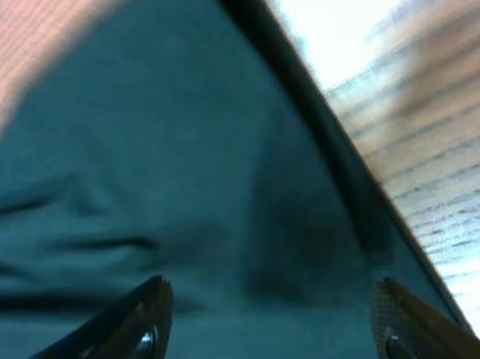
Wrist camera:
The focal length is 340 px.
**Hey, is the black fabric at (155, 174) within 0.065 metres of your fingertips right now? (Y/N)**
N.

